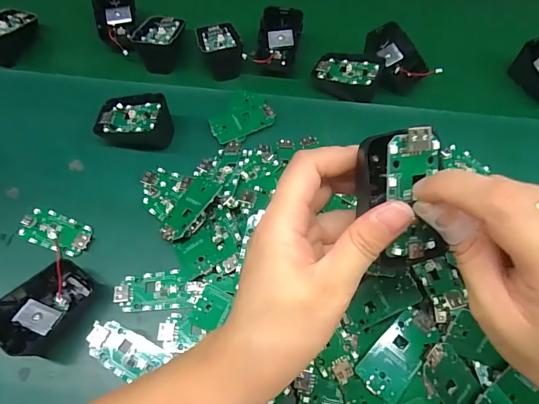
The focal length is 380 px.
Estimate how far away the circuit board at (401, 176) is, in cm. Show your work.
Opposite edges: (414, 126), (411, 258)
Real size ≈ 6.5 cm
Size in the image = √((414 - 411)² + (258 - 126)²) = 132 px
Depth = focal length · real size / size in the image = 380 · 6.5 / 132 = 18.7 cm
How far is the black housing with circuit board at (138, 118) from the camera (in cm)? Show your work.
Opposite edges: (93, 127), (174, 127)
Real size ≈ 7.7 cm
Size in the image = 174 - 93 = 81 px
Depth = focal length · real size / size in the image = 380 · 7.7 / 81 = 36.1 cm
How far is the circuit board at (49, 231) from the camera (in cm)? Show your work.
Opposite edges: (21, 220), (89, 244)
Real size ≈ 6.3 cm
Size in the image = √((89 - 21)² + (244 - 220)²) = 72 px
Depth = focal length · real size / size in the image = 380 · 6.3 / 72 = 33.2 cm
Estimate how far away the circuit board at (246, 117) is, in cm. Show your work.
Opposite edges: (210, 131), (269, 104)
Real size ≈ 6.4 cm
Size in the image = √((269 - 210)² + (131 - 104)²) = 65 px
Depth = focal length · real size / size in the image = 380 · 6.4 / 65 = 37.4 cm
